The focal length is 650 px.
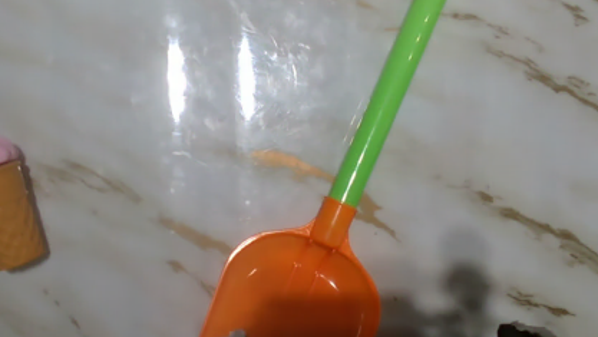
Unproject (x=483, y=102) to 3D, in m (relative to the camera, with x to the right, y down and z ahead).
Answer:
(0.121, -0.043, 0.437)

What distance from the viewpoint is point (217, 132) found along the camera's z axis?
42.6 cm

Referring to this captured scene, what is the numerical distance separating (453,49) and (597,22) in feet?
0.310

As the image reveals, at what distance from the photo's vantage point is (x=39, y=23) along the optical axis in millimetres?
418

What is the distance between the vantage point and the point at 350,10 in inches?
17.01

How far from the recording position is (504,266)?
0.437 meters

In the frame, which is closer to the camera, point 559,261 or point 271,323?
point 271,323

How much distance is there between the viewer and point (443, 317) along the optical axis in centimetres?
43.4

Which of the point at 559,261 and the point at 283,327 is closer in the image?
the point at 283,327

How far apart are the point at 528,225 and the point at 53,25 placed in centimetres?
33.8

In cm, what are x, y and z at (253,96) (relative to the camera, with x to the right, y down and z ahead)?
(-3.0, -4.7, 42.8)

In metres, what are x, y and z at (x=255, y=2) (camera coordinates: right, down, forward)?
(-0.028, -0.109, 0.428)

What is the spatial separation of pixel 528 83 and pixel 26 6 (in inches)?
13.04

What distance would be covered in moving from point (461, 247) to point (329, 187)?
9.6 centimetres

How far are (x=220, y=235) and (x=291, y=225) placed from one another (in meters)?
0.048

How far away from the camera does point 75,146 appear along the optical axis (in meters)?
0.419

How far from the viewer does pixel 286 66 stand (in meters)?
0.429

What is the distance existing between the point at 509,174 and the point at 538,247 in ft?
0.170

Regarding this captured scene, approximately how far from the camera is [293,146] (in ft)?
1.408

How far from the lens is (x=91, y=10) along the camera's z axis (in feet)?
1.381
